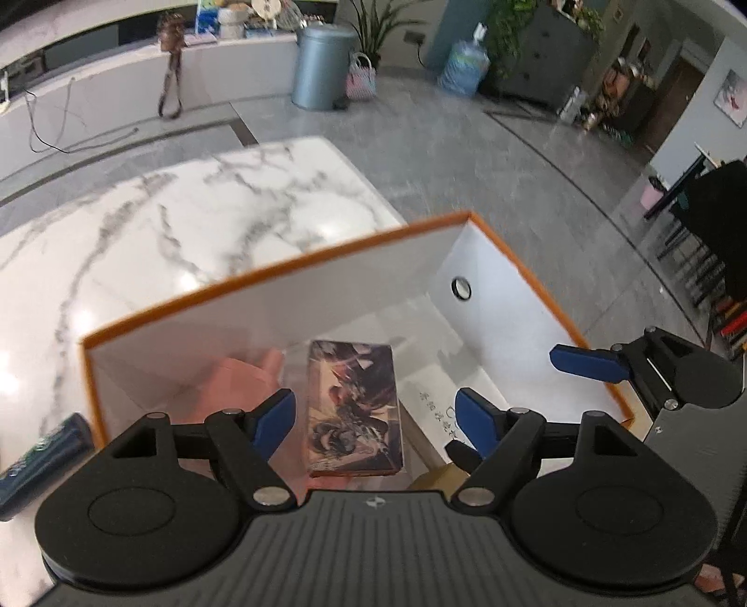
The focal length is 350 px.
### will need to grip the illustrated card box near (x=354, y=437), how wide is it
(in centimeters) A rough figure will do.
5 centimeters.

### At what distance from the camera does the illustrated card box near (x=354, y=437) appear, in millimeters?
189 millimeters.

